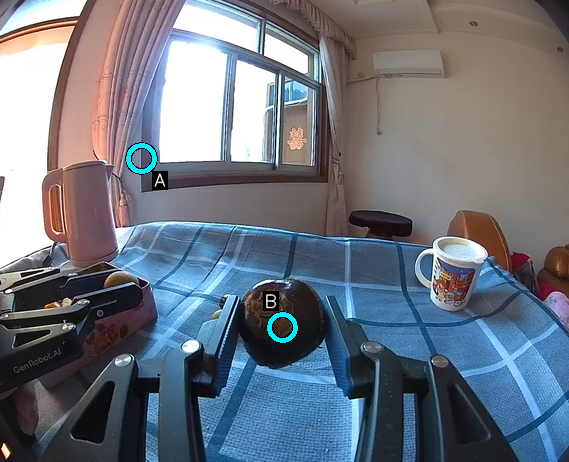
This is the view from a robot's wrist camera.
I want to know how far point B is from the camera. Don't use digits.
Nine centimetres

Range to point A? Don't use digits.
One hundred four centimetres

